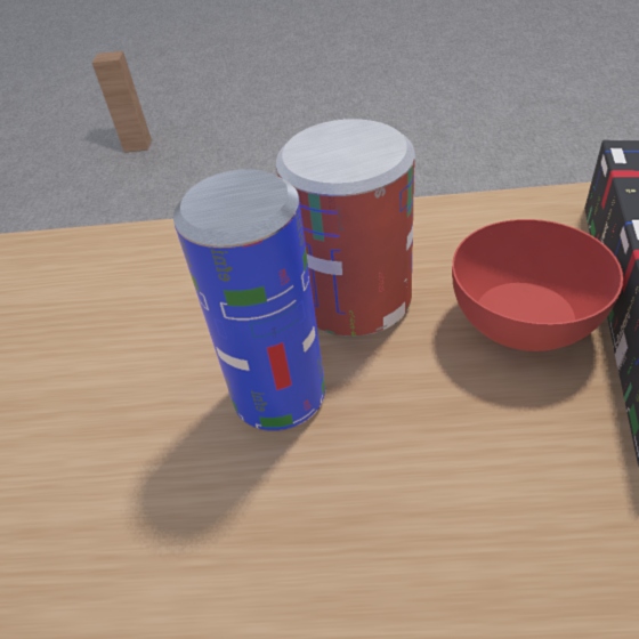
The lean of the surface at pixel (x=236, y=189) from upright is 90°.
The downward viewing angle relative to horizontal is 45°.
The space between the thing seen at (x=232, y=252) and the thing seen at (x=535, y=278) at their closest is 83 millimetres.
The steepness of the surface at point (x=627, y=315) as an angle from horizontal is 90°.
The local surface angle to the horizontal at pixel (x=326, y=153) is 0°.
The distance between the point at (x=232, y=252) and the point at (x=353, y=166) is 100 millimetres.
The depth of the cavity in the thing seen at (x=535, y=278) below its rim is 37 millimetres.
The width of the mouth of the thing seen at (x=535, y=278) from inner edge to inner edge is 88 millimetres.
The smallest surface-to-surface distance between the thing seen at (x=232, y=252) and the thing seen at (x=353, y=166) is 26 millimetres.
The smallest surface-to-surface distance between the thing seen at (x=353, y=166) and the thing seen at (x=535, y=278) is 24 millimetres.
